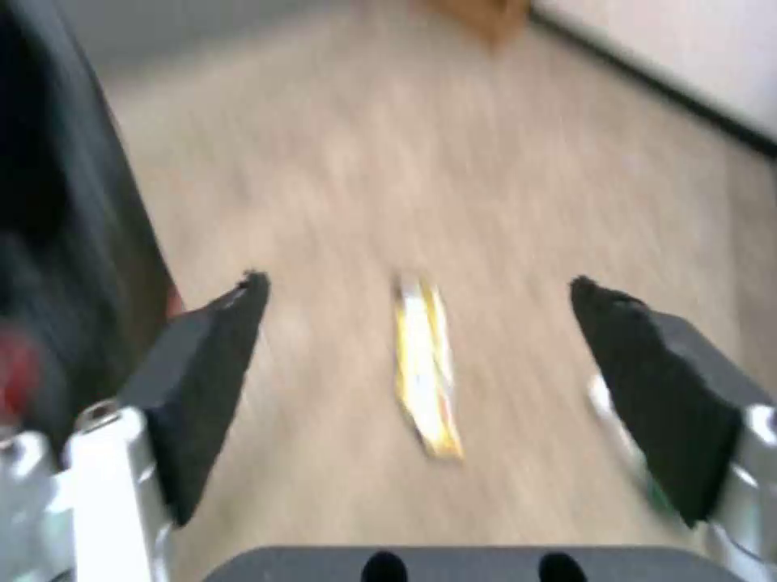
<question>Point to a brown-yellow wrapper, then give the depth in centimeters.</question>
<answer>(425, 364), 54.6 cm</answer>
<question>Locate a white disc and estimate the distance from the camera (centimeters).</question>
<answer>I don't see any white disc in this image.</answer>
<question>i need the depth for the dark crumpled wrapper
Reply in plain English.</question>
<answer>I can't answer that: there isn't a dark crumpled wrapper in the photo.</answer>
